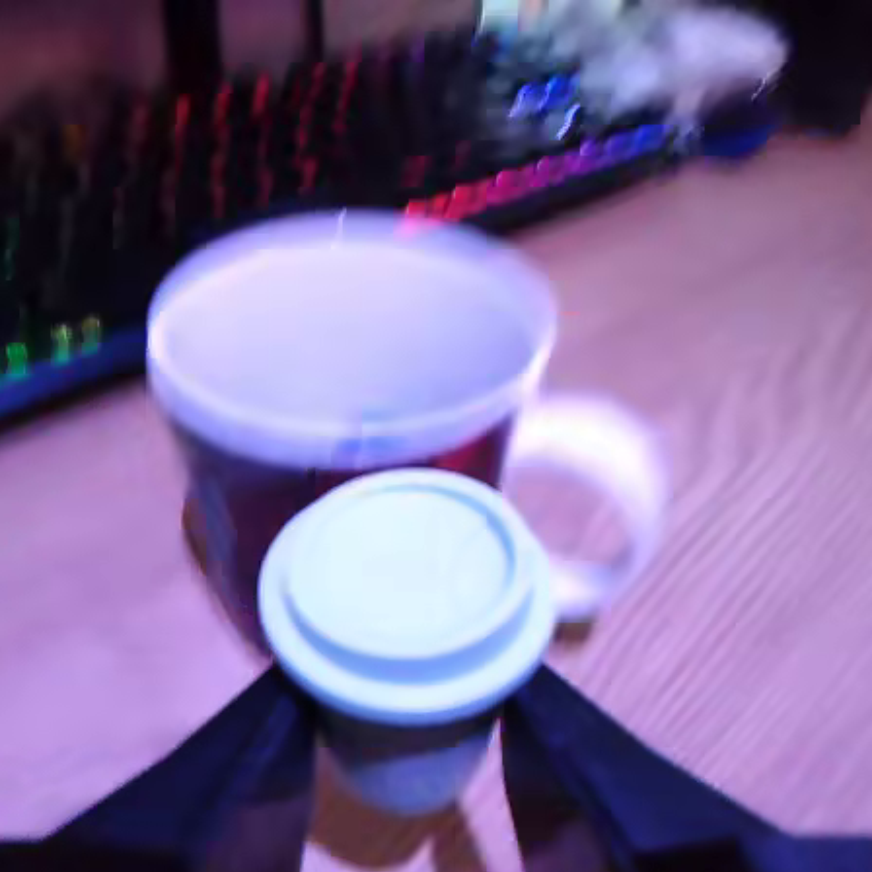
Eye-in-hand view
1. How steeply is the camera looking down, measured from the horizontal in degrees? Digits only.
40
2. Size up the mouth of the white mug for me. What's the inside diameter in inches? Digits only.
3
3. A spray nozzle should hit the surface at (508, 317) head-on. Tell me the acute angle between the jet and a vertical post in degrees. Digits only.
70
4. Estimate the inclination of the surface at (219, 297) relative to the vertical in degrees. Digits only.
14
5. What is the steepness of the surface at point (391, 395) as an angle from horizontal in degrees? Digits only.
90
